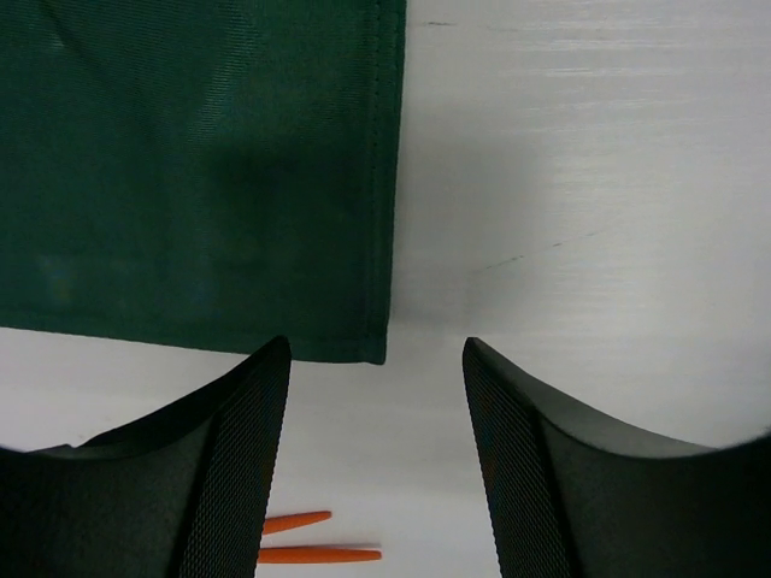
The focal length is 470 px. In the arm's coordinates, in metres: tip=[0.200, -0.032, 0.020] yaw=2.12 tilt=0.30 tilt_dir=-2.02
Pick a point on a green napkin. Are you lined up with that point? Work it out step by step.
Green napkin: pixel (199, 147)
Spot straight below the gripper: (382, 324)
Error right in the picture ≈ -0.050 m
Error up in the picture ≈ 0.059 m
Picture right, in the arm's axes = (cos(yaw), sin(yaw)) = (cos(2.12), sin(2.12)) = (-0.522, 0.853)
Picture up, in the arm's axes = (-sin(yaw), cos(yaw)) = (-0.853, -0.522)
Move = error right × picture right + error up × picture up = -0.050 × (-0.522, 0.853) + 0.059 × (-0.853, -0.522) = (-0.024, -0.073) m
New position = tip + move = (0.200, -0.032) + (-0.024, -0.073) = (0.176, -0.105) m
Distance to move = √((-0.024)² + (-0.073)²) = 0.077 m
Lined up (within 0.02 m)? 0.077 ≥ 0.02, so no
